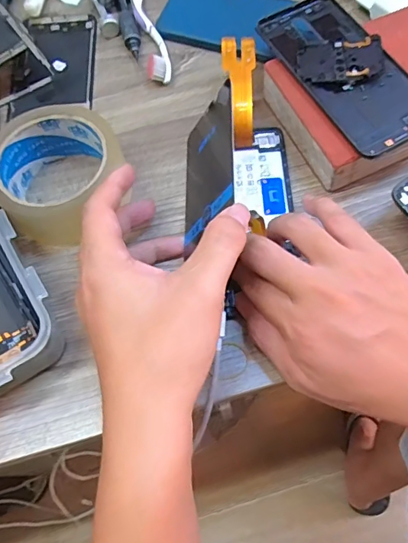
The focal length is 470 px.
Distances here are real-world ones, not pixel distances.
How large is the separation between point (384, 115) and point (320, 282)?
16.4 centimetres

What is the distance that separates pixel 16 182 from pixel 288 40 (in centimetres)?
25.1

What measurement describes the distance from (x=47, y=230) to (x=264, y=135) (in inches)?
7.66

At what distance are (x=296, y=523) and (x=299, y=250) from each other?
84.2cm

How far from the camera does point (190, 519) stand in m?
0.262

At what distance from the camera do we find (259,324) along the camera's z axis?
308mm

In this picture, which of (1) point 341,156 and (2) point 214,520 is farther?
(2) point 214,520

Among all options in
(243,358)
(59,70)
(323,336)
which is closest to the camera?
(323,336)

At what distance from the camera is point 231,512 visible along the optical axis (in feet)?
3.208

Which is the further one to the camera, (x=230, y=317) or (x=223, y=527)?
(x=223, y=527)

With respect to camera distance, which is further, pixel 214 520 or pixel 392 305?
pixel 214 520

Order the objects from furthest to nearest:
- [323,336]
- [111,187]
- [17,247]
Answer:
[17,247], [111,187], [323,336]

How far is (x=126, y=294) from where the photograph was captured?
0.257 metres

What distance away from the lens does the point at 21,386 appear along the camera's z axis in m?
0.337

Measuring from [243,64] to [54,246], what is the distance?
0.706ft

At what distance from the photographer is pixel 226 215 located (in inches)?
10.62

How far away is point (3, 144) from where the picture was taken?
1.170ft

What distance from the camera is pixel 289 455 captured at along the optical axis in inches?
38.60

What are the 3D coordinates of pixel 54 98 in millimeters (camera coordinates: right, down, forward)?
(-134, -157, 432)

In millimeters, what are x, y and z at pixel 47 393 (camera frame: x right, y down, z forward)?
(-108, 85, 334)

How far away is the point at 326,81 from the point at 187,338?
0.244 metres

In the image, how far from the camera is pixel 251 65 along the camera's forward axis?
38.8 centimetres

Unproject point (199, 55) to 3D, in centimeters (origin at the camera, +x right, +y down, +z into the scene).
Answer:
(-0.4, -20.4, 44.2)
